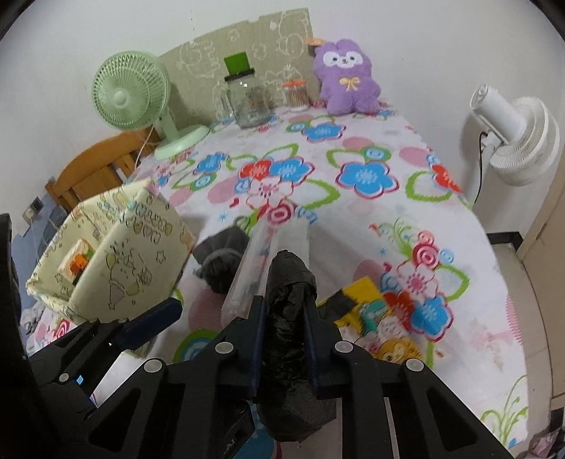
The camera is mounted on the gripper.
Input: What's the range from the camera to the surface at (165, 283)?
(A) 21.0 centimetres
(B) 5.3 centimetres
(C) 10.5 centimetres
(D) 2.6 centimetres
Output: (A) 21.0 centimetres
Input: How much is the distance from the surface at (260, 215) to the surface at (391, 304)?
(A) 17.5 centimetres
(B) 32.7 centimetres
Output: (A) 17.5 centimetres
Input: 24 centimetres: is the surface at (391, 304) farther than that from the camera?
(A) Yes
(B) No
Output: (B) No
